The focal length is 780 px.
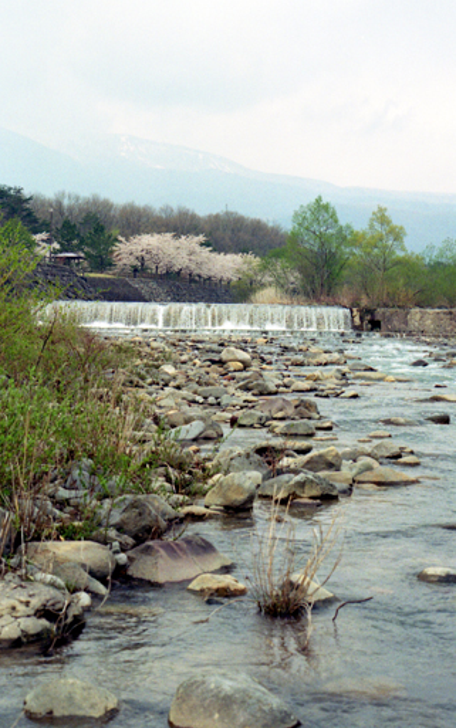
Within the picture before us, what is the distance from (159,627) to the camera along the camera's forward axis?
3.85m

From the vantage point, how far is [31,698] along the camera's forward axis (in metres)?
2.96

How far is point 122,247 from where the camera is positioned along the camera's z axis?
73511 millimetres

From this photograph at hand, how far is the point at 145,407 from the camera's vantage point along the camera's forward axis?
281 inches

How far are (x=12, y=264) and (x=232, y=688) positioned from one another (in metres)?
5.09

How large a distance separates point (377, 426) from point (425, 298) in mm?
32994

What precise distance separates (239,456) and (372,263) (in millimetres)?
44774

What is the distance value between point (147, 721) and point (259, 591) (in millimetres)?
1343

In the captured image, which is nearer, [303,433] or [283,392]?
[303,433]

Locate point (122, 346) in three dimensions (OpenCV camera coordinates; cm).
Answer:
(-196, -32, 1450)

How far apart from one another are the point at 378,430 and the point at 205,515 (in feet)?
15.3

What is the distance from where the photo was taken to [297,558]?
4999mm

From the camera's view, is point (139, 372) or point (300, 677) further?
point (139, 372)

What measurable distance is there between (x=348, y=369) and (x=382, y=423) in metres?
7.97

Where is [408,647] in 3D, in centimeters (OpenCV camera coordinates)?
(86, 135, 366)

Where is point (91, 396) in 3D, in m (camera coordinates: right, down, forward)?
(-1.30, 0.31, 7.43)

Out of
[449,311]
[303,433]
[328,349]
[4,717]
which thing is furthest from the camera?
[449,311]

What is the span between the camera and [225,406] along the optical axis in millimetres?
11985

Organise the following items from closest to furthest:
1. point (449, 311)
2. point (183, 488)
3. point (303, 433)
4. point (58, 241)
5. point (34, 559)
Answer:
point (34, 559) → point (183, 488) → point (303, 433) → point (449, 311) → point (58, 241)

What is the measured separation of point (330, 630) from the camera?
151 inches

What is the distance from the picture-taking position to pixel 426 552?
5.16m

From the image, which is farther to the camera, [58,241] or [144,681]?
[58,241]

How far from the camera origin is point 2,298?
24.2ft
